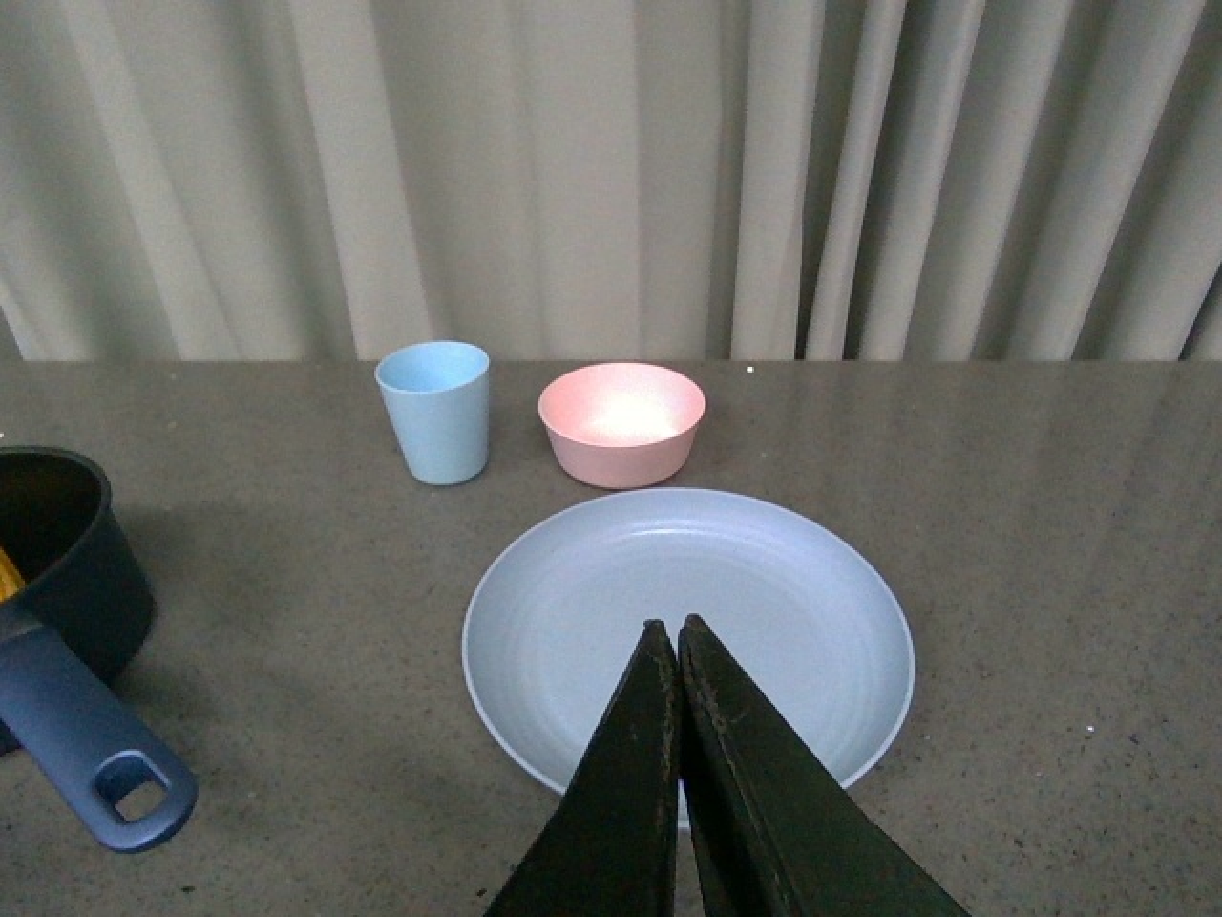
- How long is the cup at (443, 449) in reality?
- 4.0 inches
